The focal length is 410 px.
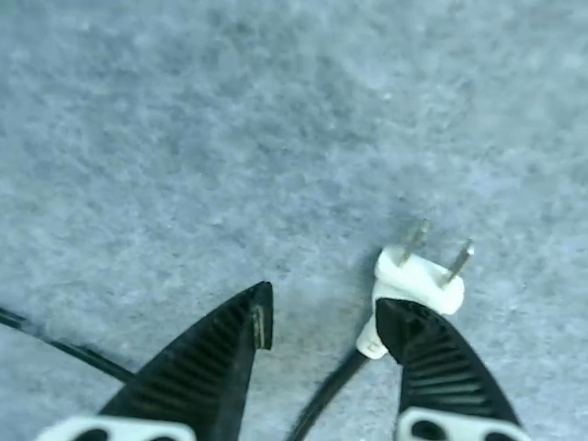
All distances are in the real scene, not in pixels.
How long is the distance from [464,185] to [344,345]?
0.056m

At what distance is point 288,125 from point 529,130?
1.78 inches

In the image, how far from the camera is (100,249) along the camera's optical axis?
0.102 meters

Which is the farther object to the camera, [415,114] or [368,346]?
[368,346]

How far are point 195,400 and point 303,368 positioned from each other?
0.045m

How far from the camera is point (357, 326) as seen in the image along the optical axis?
0.111 metres

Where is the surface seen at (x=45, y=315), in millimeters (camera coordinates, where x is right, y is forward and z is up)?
(-74, 119, -27)

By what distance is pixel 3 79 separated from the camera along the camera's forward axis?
0.079 m

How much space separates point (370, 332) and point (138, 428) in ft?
0.201

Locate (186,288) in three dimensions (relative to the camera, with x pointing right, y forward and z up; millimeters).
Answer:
(-31, 107, -17)

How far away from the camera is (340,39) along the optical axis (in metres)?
0.071

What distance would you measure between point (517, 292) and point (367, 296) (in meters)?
0.036

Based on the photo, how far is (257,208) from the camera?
91 mm

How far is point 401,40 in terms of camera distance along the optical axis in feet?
0.230

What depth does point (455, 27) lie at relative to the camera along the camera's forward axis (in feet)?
0.224

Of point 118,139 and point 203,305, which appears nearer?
point 118,139

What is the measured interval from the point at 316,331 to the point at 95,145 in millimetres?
70

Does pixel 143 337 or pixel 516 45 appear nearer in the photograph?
pixel 516 45

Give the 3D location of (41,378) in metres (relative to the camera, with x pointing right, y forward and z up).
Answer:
(-0.088, 0.139, -0.053)

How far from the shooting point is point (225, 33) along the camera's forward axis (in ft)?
0.235

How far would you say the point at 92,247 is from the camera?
102mm
